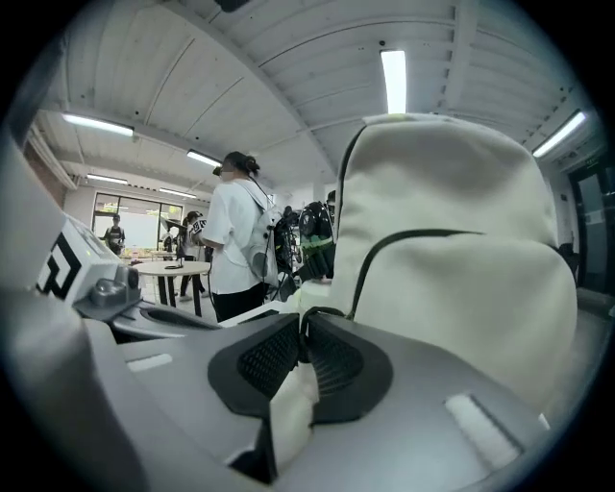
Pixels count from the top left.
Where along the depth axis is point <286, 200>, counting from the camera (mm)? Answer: 4272 mm
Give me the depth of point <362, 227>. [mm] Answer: 138 mm
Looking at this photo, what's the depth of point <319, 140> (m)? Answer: 2.274 m
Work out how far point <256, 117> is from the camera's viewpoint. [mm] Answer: 1690 mm
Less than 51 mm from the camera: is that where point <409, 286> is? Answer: no
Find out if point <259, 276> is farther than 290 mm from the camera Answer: yes
